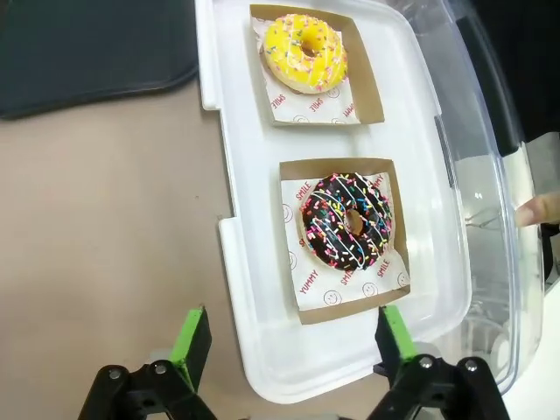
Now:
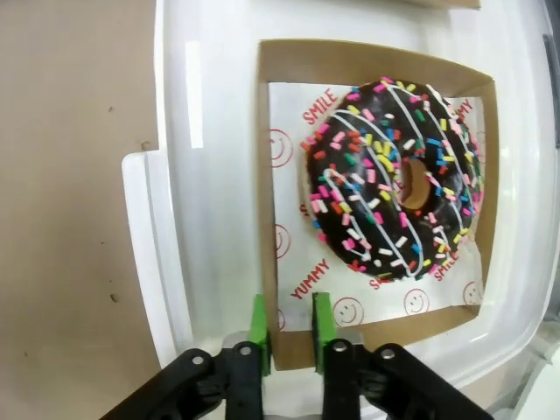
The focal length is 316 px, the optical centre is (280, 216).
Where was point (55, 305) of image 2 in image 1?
[157, 315]
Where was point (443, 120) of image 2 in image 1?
[364, 188]
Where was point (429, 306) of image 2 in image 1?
[378, 291]
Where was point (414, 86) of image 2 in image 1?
[348, 175]
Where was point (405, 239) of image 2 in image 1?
[353, 246]
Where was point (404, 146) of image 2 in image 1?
[346, 204]
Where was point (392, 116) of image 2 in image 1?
[339, 191]
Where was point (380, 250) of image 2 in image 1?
[342, 253]
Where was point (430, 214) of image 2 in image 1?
[364, 234]
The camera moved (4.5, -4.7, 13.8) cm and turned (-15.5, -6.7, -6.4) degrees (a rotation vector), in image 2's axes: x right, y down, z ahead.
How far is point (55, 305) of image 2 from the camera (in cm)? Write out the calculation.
Same point in image 1: (157, 315)
Lens distortion: too large to triangulate
Estimated depth ≈ 14.2 cm
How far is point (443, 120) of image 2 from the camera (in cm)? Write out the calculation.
Same point in image 1: (364, 188)
Lens distortion: too large to triangulate
Estimated depth ≈ 12.2 cm
